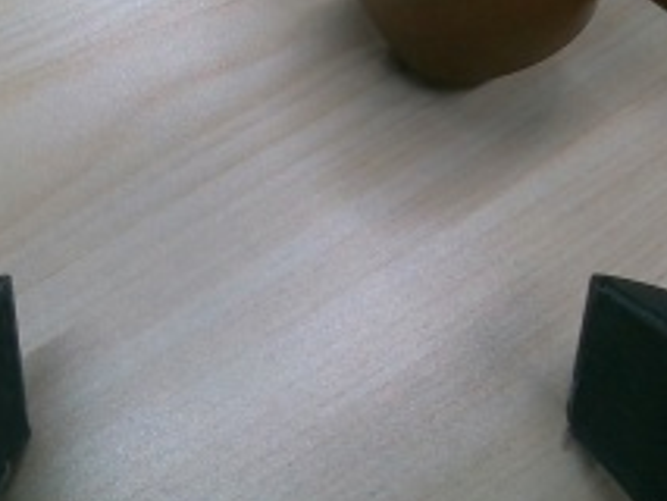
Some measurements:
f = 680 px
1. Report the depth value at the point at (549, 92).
Close to 14.7 cm.
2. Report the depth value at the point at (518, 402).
Close to 11.5 cm.
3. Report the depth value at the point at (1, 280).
Close to 8.3 cm.
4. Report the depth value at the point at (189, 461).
Close to 10.3 cm.
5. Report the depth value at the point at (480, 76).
Close to 13.7 cm.
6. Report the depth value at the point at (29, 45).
Close to 13.6 cm.
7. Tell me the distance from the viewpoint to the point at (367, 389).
The point at (367, 389) sits about 11.2 cm away.
